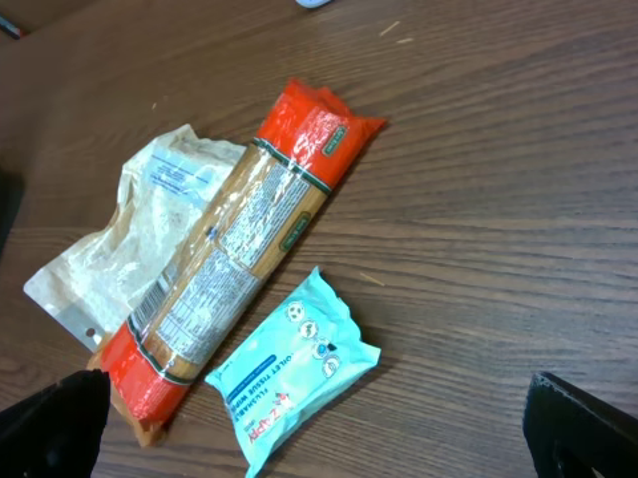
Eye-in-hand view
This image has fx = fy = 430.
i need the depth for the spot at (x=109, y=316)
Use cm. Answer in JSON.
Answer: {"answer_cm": 38.9}
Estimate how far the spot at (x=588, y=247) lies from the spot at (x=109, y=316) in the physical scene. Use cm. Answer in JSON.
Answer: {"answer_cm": 37.7}
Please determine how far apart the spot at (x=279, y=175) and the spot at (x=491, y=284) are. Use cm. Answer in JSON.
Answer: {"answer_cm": 16.3}
